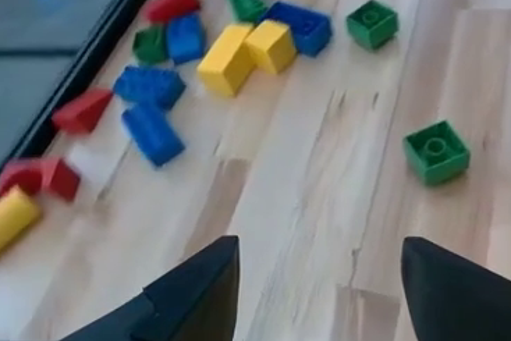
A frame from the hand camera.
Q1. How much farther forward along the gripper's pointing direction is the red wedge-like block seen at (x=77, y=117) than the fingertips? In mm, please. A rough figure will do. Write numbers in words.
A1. Three hundred nineteen millimetres.

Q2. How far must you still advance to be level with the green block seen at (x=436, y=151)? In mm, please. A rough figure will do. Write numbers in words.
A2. One hundred ninety-three millimetres.

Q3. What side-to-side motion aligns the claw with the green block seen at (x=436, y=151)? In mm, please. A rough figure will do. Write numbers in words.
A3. Ninety-three millimetres to the right.

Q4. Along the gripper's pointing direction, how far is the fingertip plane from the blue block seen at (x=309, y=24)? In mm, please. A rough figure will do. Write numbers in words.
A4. Three hundred twenty-five millimetres.

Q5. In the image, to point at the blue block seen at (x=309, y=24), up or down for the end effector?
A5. Up.

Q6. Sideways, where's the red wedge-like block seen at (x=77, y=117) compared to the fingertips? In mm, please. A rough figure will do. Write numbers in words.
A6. Two hundred two millimetres to the left.

